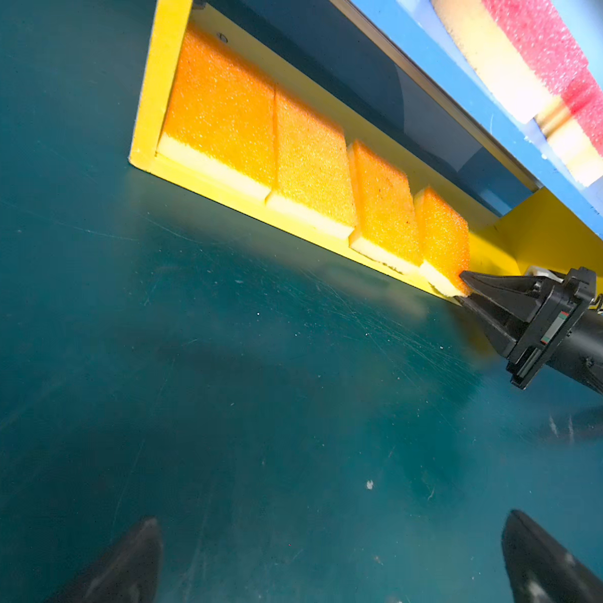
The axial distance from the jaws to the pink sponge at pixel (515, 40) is 6.1 inches.
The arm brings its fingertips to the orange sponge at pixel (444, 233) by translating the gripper 4.6 inches right, 0.6 inches up and 11.0 inches forward.
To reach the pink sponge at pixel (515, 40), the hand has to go right.
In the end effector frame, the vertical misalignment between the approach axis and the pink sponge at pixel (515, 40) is 5.3 inches up.
